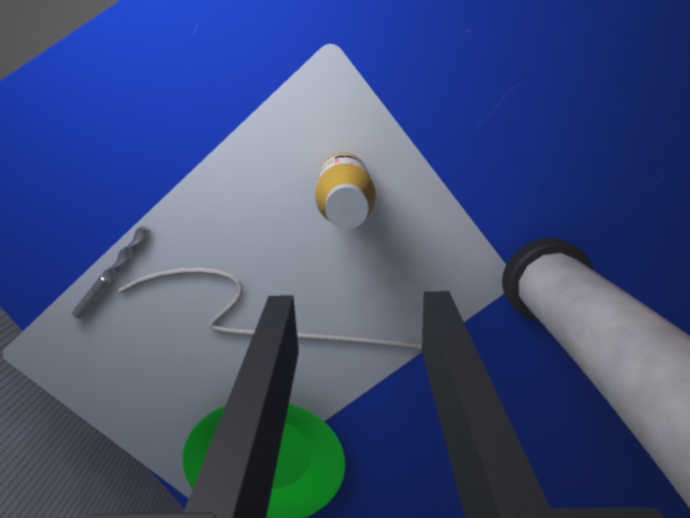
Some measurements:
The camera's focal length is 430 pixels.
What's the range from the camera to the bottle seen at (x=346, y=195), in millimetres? Close to 298 millimetres.
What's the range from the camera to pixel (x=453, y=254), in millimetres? Close to 459 millimetres.
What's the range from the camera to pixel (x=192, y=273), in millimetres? Close to 461 millimetres.
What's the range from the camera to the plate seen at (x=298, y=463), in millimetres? Close to 547 millimetres.
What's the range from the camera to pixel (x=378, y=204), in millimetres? Close to 439 millimetres.
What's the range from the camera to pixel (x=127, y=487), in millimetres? Close to 797 millimetres.
